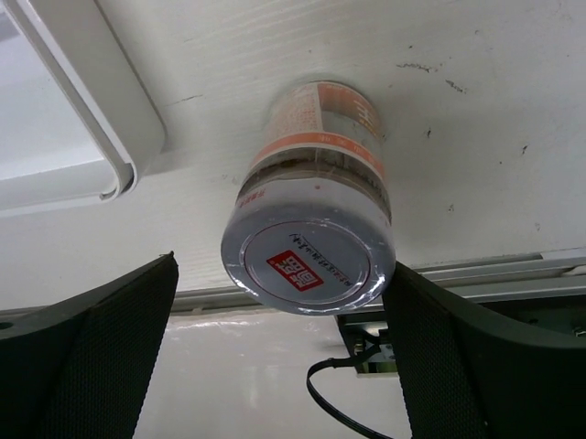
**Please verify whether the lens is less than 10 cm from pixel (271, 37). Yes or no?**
no

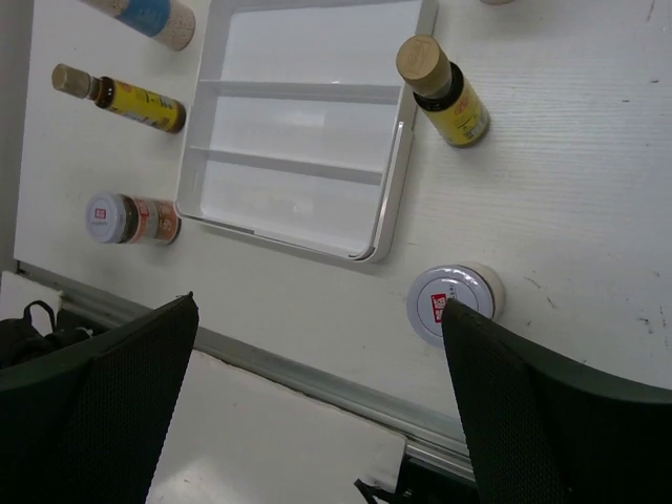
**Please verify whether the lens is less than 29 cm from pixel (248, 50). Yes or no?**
no

